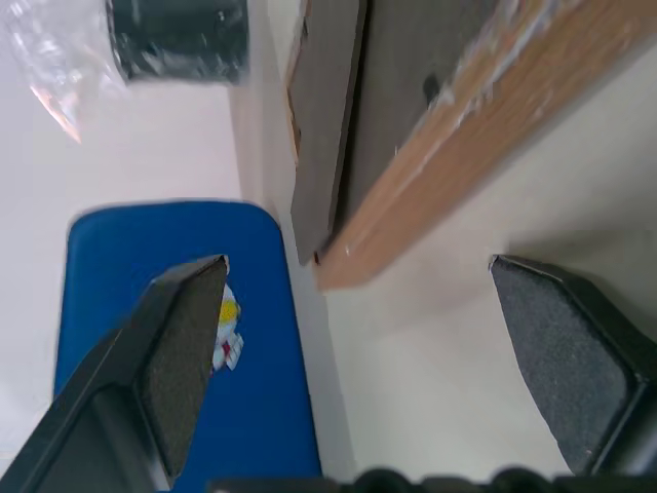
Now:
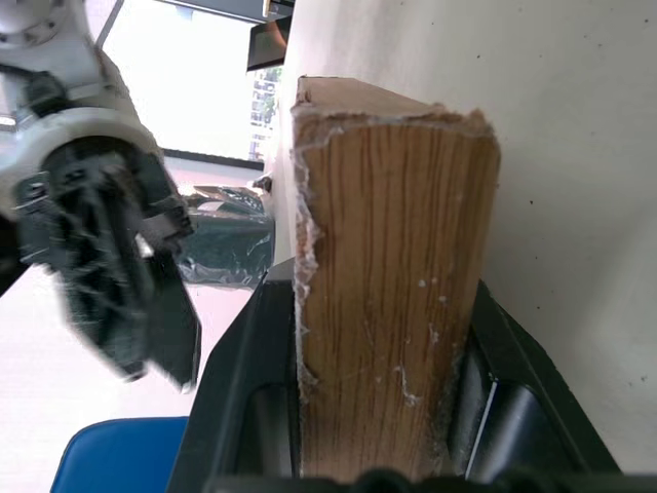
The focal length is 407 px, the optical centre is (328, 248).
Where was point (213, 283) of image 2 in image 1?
[183, 72]
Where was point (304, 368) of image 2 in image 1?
moved
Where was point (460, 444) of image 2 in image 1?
out of view
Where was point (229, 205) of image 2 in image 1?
out of view
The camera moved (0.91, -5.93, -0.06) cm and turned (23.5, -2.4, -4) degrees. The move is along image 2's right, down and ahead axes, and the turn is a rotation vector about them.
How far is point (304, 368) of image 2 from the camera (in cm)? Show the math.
Same point in image 1: it moved, so can't triangulate
Depth ≈ 6.3 cm
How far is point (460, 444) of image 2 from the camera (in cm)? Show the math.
Same point in image 1: out of view, so can't triangulate
Depth ≈ 6.8 cm
